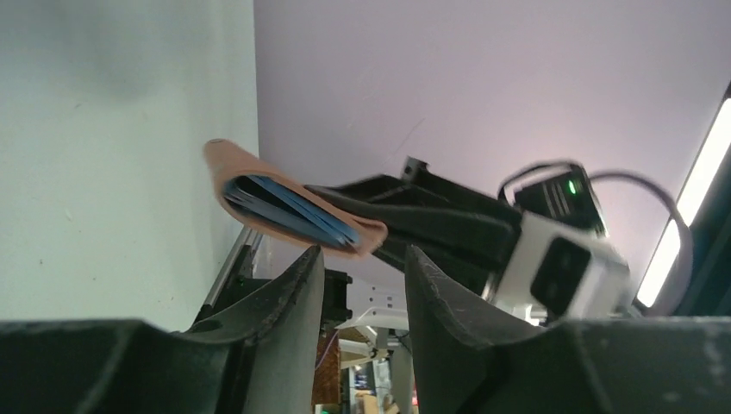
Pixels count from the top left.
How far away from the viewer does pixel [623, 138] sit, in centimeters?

77.0

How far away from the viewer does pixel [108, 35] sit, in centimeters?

21.3

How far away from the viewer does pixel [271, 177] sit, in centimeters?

15.0

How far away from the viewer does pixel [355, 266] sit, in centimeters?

84.3

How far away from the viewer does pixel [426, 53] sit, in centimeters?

67.5

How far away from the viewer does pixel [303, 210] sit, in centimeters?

16.0

